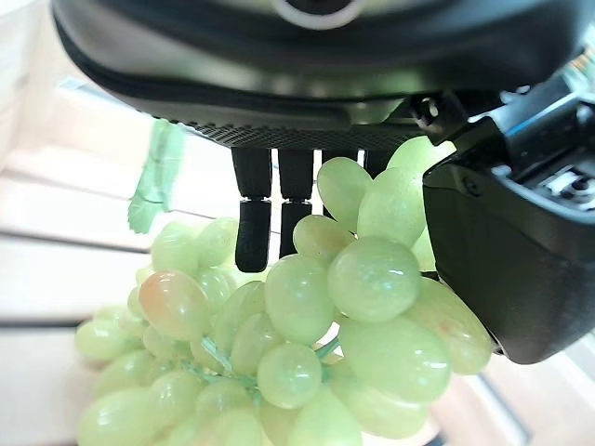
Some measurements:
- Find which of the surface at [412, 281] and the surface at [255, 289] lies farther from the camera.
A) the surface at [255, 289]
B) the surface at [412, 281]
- A
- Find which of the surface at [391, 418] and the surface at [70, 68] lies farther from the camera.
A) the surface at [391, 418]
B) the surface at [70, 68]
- B
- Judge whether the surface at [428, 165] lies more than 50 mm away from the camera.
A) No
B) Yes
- B
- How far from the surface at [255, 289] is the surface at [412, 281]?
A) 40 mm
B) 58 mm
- B
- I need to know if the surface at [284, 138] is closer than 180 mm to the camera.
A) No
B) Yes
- B
